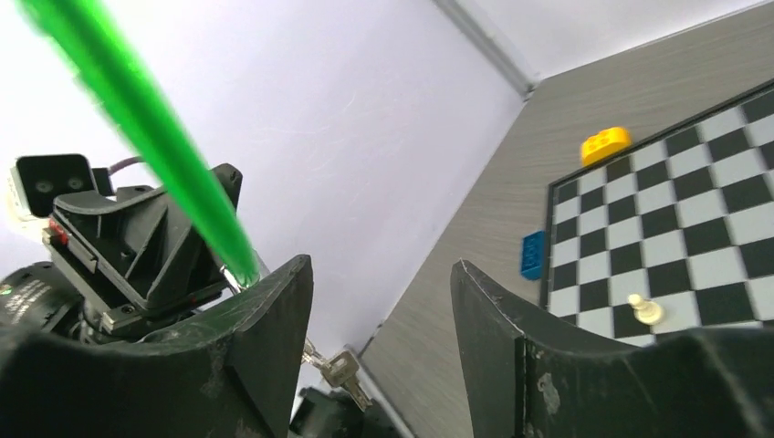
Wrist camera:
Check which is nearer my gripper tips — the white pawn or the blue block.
white pawn

